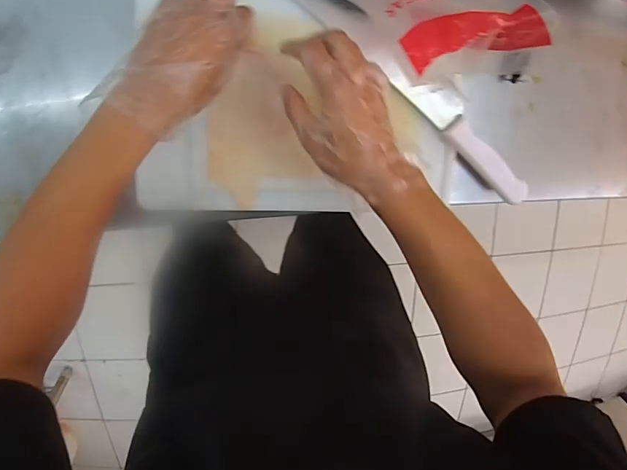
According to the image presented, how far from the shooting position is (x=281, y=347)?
105.5 cm

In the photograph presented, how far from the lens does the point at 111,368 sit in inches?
59.70

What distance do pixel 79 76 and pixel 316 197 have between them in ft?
0.95

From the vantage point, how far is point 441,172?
0.49 metres

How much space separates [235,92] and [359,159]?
0.16 meters

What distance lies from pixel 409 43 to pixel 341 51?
0.08 meters

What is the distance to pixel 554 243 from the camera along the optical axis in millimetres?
1632

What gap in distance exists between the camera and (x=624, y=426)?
2023mm

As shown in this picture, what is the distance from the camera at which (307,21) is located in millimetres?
423

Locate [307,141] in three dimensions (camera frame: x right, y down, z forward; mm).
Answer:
(-4, -79, 372)

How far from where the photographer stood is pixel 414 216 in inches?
14.35

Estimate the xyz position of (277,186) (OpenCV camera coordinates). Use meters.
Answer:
(-0.037, -0.051, 0.464)

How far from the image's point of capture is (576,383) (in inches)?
74.59

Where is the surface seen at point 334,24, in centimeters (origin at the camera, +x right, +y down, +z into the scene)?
(2.7, -21.6, 42.6)

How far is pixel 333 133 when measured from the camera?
1.180 feet
